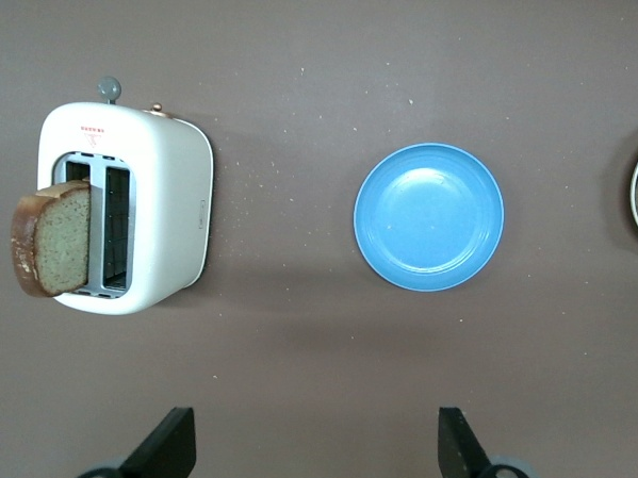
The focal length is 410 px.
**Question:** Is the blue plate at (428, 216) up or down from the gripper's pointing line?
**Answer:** Up.

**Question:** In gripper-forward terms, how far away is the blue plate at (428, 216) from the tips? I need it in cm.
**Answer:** 41.0 centimetres.

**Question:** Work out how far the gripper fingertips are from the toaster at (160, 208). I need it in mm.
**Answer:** 343 millimetres.

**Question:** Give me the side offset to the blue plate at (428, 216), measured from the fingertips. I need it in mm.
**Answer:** 125 millimetres to the right.

